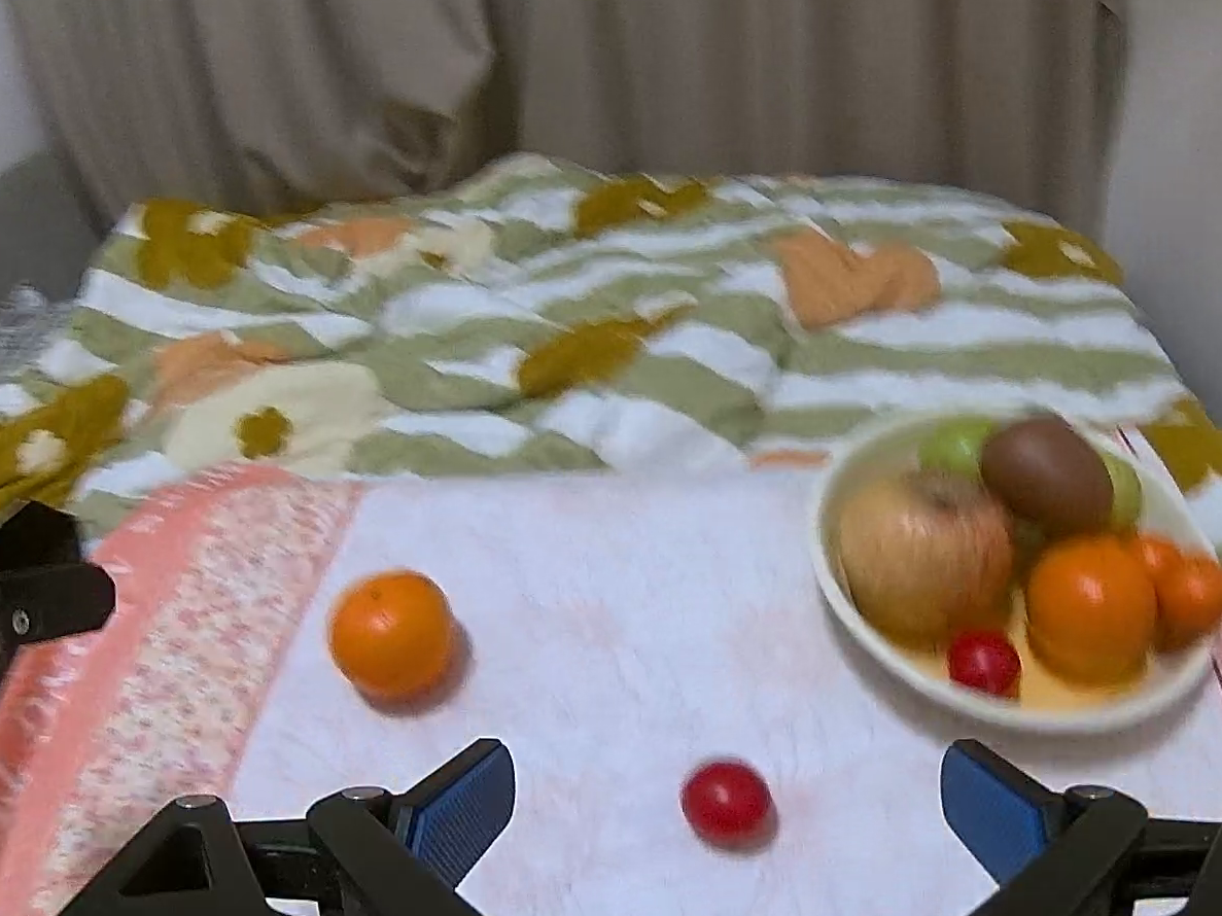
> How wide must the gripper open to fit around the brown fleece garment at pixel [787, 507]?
There isn't a brown fleece garment in this view.
> To grasp the small red fruit at pixel [727, 802], what opening width is needed?
About 0.033 m, judging by the image.
> Give the pixel coordinates of the cream bowl.
[918, 671]
> At which pixel can you see a mandarin, and how far away, in m?
[391, 634], 0.293 m
> At which pixel can you see an apple, and how far away, in m?
[923, 558], 0.283 m
